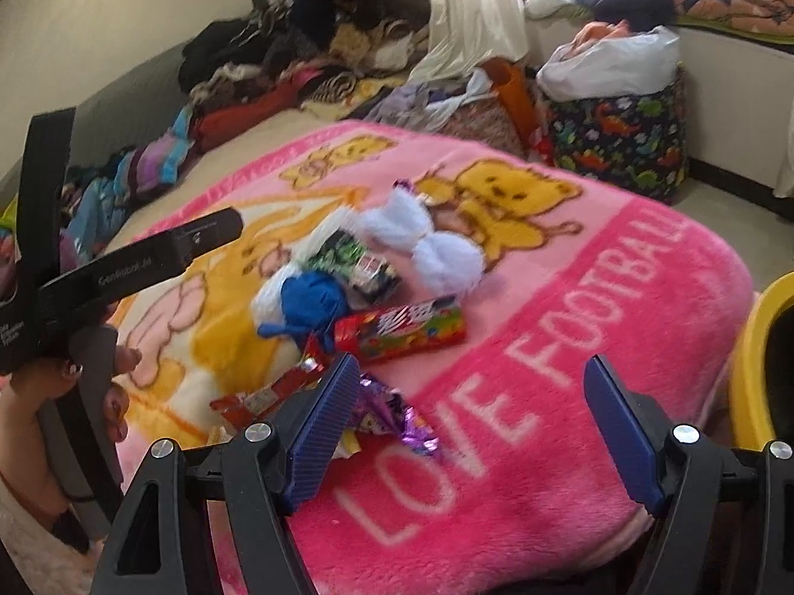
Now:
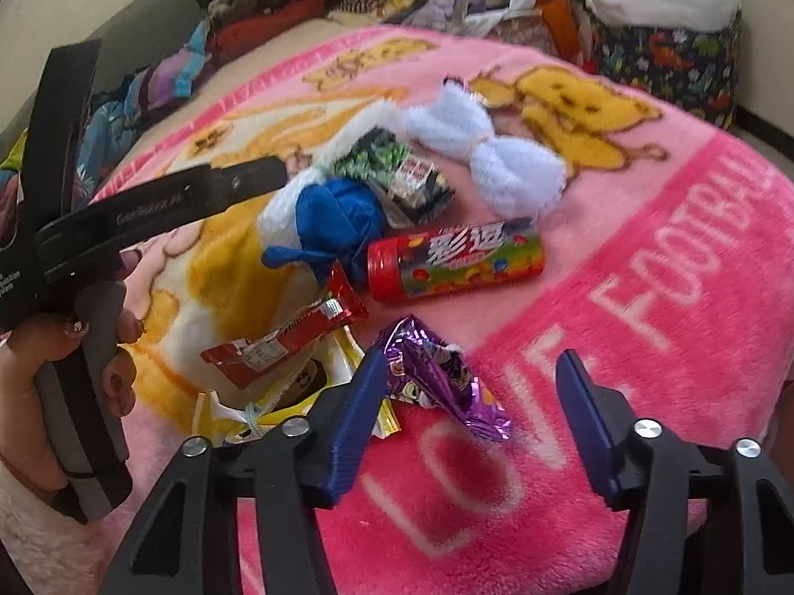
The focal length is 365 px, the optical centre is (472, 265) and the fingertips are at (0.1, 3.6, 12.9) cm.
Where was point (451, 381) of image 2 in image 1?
[394, 415]
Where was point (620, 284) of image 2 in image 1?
[530, 339]
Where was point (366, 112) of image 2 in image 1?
[331, 216]
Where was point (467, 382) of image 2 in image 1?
[403, 412]
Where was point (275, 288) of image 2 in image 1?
[267, 355]
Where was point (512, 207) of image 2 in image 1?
[441, 288]
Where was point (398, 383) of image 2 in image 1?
[358, 419]
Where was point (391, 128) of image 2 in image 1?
[351, 230]
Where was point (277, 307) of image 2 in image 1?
[269, 368]
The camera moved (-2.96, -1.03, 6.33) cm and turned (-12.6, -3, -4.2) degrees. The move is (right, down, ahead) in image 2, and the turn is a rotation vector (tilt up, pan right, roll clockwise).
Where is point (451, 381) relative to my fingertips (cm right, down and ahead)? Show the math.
In image 1: (394, 415)
Lens distortion: too large to triangulate
Estimated depth ≈ 14.0 cm
Right of the camera ≈ -0.8 cm
Down from the camera ≈ 4.7 cm
Offset = (right, down, depth) - fingertips = (-0.8, 4.7, 14.0) - (0.1, 3.6, 12.9) = (-0.9, 1.1, 1.1) cm
Between the fingers? maybe
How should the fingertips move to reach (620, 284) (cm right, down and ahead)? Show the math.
In image 1: (530, 339)
Lens distortion: too large to triangulate
Estimated depth ≈ 18.9 cm
Right of the camera ≈ 8.2 cm
Down from the camera ≈ 1.1 cm
Offset = (right, down, depth) - fingertips = (8.2, 1.1, 18.9) - (0.1, 3.6, 12.9) = (8.1, -2.5, 6.0) cm
Between the fingers? no
